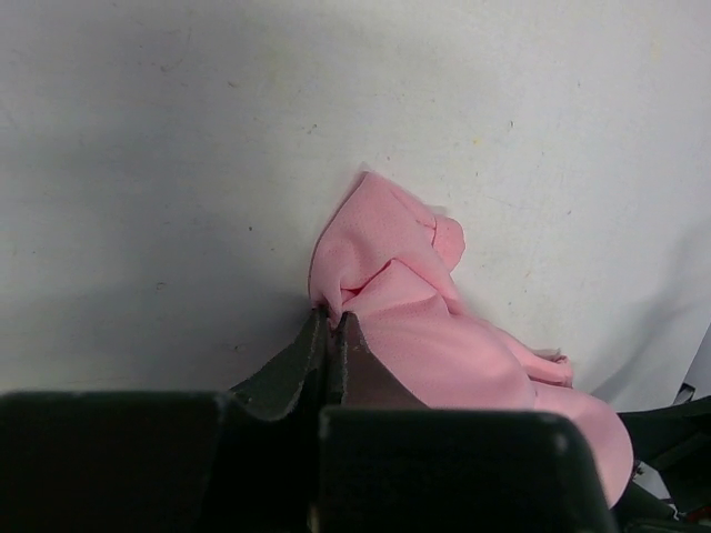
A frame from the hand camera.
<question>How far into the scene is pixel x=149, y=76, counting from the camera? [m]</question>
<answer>0.098 metres</answer>
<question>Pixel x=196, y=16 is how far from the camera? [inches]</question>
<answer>3.9 inches</answer>
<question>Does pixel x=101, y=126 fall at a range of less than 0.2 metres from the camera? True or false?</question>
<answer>True</answer>
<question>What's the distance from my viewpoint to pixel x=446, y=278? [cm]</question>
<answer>17.3 centimetres</answer>
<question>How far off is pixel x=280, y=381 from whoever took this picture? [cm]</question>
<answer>8.6 centimetres</answer>
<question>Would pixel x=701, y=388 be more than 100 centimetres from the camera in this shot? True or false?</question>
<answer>False</answer>
